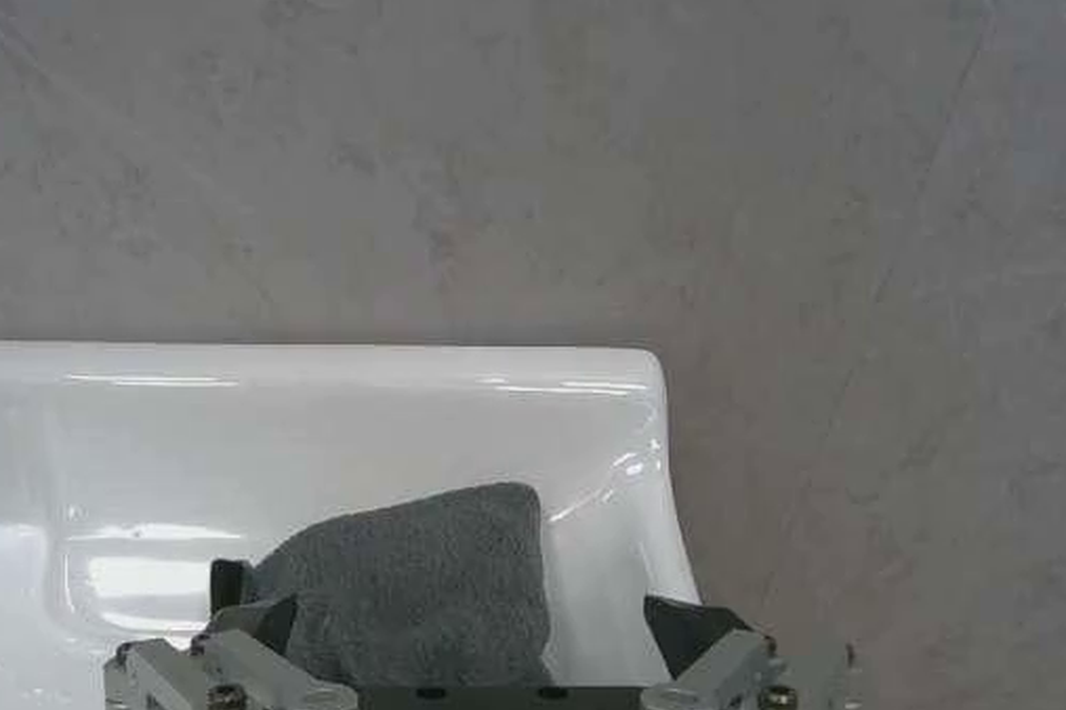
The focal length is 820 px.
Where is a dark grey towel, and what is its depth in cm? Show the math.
Pixel: (421, 593)
Opposite edges: (253, 583), (541, 583)
Apparent size = 541 − 253 = 288 px
Physical size ≈ 8.7 cm
Depth = focal length × physical size / apparent size = 820 × 8.7 / 288 = 24.8 cm
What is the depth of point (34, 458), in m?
0.294
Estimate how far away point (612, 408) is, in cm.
28.0
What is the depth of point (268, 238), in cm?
27.4
